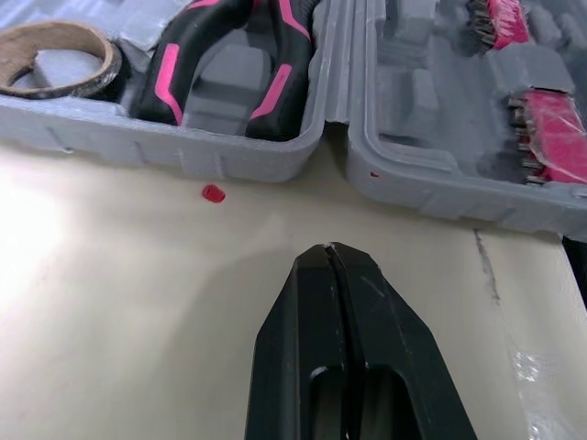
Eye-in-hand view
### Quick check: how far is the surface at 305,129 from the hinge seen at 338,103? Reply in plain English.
16 millimeters

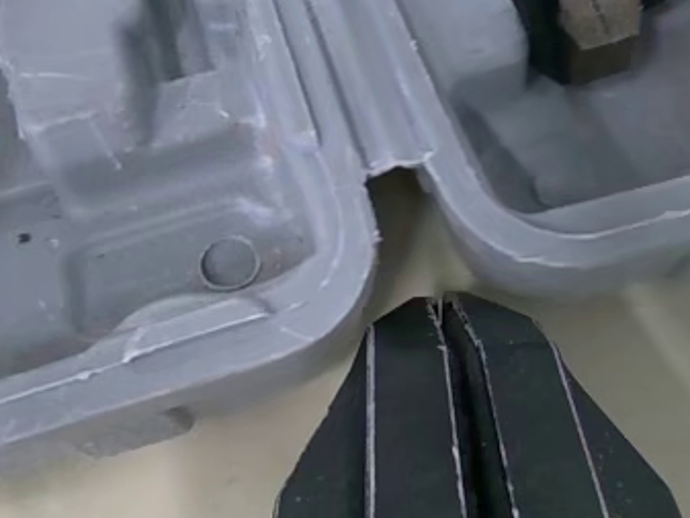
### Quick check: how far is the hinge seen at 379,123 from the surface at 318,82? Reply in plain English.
10 millimeters

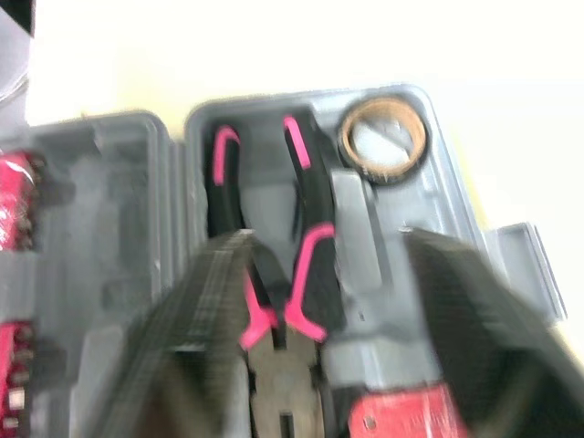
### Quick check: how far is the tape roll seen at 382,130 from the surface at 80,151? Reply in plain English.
138 millimeters

